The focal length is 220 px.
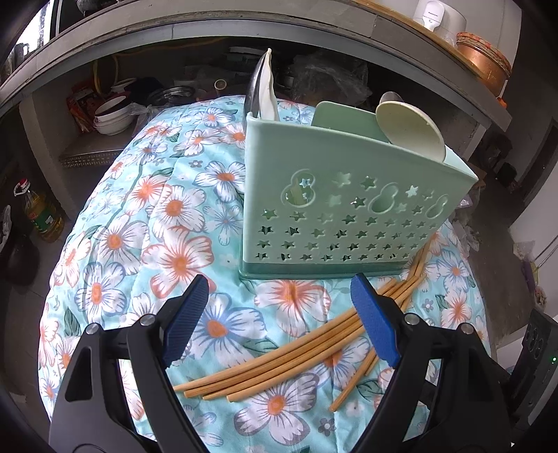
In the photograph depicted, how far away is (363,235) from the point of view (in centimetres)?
16.3

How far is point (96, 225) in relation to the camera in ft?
0.56

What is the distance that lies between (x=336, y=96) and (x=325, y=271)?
51.3 centimetres

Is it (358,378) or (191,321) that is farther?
(358,378)

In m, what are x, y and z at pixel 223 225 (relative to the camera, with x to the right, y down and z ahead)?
(-0.058, 0.005, 0.214)

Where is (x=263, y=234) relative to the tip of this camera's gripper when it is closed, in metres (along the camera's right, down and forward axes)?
(-0.012, -0.026, 0.019)

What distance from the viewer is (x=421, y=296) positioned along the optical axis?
19.9cm

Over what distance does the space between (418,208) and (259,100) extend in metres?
0.14

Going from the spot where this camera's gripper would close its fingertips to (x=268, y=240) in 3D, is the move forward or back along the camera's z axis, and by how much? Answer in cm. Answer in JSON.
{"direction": "forward", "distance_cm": 2.4}

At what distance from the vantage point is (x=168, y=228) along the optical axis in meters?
0.19

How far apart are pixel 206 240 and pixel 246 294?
65 mm

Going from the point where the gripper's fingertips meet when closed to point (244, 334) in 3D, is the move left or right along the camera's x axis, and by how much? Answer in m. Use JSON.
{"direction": "left", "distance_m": 0.029}

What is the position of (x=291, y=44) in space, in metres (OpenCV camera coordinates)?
(0.040, -0.641, 0.575)

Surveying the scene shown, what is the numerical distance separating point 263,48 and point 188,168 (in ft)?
2.17

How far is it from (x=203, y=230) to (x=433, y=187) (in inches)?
8.05

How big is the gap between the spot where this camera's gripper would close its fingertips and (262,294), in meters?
0.06

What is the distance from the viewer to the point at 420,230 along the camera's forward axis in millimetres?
164

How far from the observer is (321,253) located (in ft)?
0.57

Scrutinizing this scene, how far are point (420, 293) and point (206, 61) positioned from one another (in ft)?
3.01

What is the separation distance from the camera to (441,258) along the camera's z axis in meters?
0.23

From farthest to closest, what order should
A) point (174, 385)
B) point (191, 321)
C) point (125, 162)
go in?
point (125, 162)
point (174, 385)
point (191, 321)

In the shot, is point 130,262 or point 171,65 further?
point 171,65

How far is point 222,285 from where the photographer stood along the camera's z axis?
174mm

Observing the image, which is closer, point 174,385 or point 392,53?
point 174,385

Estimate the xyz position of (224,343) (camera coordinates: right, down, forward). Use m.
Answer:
(-0.043, 0.094, 0.143)

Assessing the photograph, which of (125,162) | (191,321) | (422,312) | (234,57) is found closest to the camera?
(191,321)

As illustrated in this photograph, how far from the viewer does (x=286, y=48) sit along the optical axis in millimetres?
597
